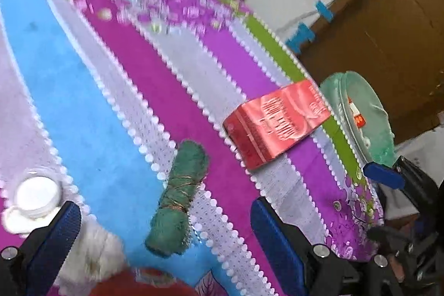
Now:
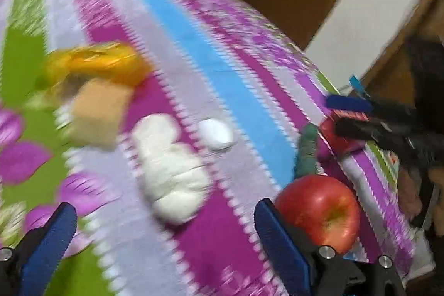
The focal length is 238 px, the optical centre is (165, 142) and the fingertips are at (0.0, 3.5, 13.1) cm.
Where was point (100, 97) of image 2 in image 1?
out of view
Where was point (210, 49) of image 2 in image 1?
[60, 34]
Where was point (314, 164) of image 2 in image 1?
[176, 220]
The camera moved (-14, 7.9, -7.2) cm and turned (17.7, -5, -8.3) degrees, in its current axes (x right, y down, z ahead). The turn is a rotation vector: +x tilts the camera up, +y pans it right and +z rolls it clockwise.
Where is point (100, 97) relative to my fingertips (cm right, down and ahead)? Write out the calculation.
Match in image 1: out of view, so can't triangulate
Estimated depth ≈ 16.7 cm
Right of the camera ≈ -4.7 cm
Down from the camera ≈ -3.3 cm
Offset = (right, down, depth) - fingertips = (-4.7, -3.3, 16.7) - (0.0, 3.5, 13.1) = (-4.7, -6.8, 3.6) cm
Would closing now pinch that exact spot? no
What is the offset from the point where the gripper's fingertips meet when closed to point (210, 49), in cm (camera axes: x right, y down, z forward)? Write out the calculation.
Match in image 1: (60, 34)
Lens distortion: too large to triangulate
Estimated depth ≈ 30.6 cm
Right of the camera ≈ 6.2 cm
Down from the camera ≈ -12.8 cm
Offset = (right, down, depth) - fingertips = (6.2, -12.8, 30.6) - (0.0, 3.5, 13.1) = (6.2, -16.3, 17.5) cm
Would closing now pinch that exact spot? no
